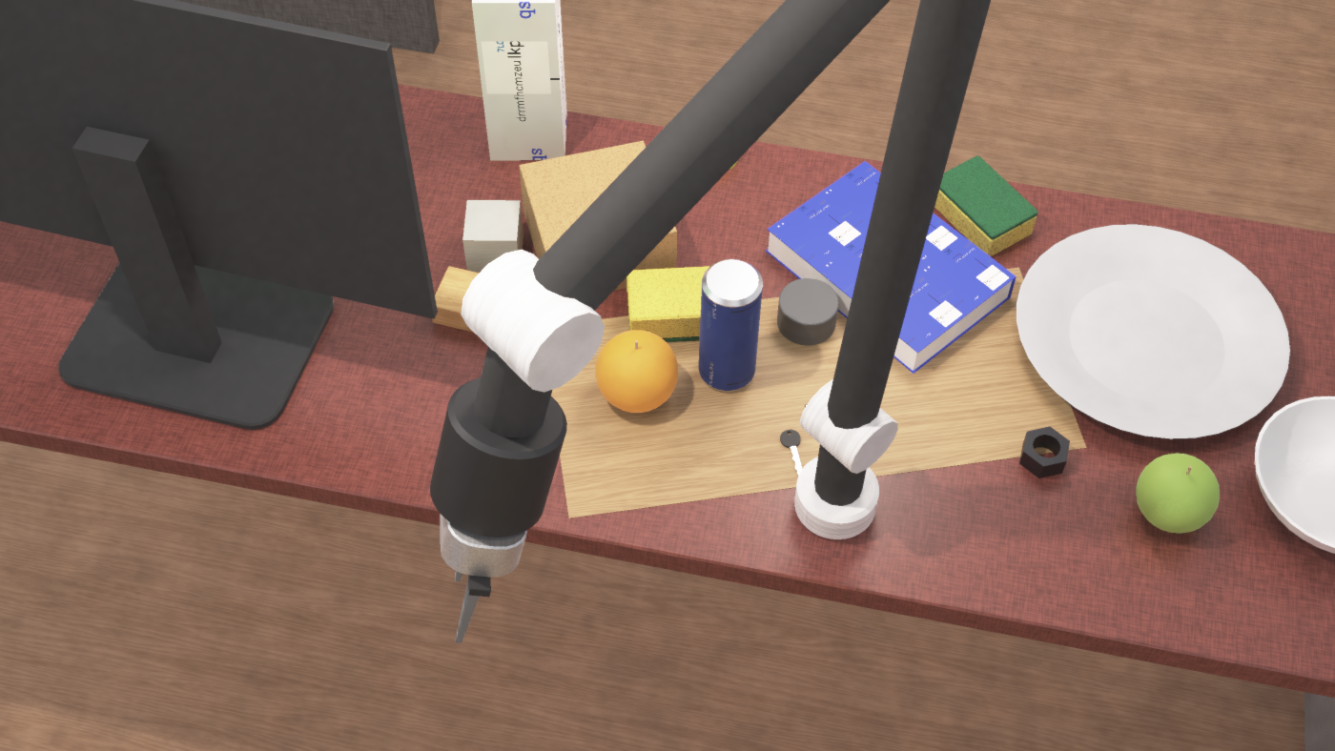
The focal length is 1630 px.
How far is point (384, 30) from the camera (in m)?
2.72
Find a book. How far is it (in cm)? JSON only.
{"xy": [941, 280], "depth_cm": 153.9}
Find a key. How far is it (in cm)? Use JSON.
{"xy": [792, 444], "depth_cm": 146.6}
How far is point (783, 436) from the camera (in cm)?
147.1
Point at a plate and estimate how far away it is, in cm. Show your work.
Pixel: (1153, 331)
Edges: (1017, 297), (1288, 365)
Size in the image = √((1288 − 1017)² + (365 − 297)²) = 279 px
Real size ≈ 25.2 cm
Distance from the camera = focal length × real size ÷ size in the image = 1630 × 25.2 ÷ 279 = 147.2 cm
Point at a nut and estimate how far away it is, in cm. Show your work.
Pixel: (1049, 442)
Edges: (1040, 478), (1049, 426)
Size in the image = √((1049 − 1040)² + (478 − 426)²) = 53 px
Real size ≈ 4.9 cm
Distance from the camera = focal length × real size ÷ size in the image = 1630 × 4.9 ÷ 53 = 150.7 cm
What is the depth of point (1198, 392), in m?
1.50
